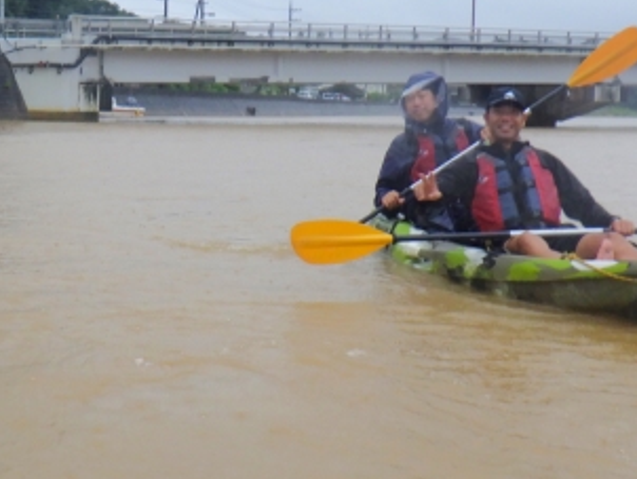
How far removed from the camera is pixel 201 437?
155 inches

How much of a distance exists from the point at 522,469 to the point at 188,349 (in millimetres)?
1866

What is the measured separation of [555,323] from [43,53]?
31406 millimetres

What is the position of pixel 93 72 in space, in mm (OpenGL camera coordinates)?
(-7262, 5390, -35435)

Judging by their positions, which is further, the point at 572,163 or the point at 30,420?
the point at 572,163

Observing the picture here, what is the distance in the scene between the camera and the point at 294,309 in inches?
250

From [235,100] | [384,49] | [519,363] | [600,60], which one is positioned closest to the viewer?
[519,363]

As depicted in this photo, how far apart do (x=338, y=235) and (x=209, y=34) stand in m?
30.1

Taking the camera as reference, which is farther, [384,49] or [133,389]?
[384,49]

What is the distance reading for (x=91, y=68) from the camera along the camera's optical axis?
35381 millimetres

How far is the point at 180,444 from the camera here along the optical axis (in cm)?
387

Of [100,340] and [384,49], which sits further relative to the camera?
[384,49]

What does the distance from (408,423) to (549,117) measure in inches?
1471

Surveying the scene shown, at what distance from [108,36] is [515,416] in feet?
108

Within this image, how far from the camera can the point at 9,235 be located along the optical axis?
8.68 meters

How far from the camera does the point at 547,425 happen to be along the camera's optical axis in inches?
171

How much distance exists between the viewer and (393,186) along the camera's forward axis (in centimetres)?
787

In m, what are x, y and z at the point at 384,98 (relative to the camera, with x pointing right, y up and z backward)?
(4.23, 9.16, -72.96)

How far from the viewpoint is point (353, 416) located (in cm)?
432

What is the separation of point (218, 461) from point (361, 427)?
2.20ft

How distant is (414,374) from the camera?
4.99 metres

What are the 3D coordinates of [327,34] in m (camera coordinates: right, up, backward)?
(0.32, 6.72, -36.67)

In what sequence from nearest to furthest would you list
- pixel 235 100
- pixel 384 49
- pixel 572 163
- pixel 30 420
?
pixel 30 420
pixel 572 163
pixel 384 49
pixel 235 100
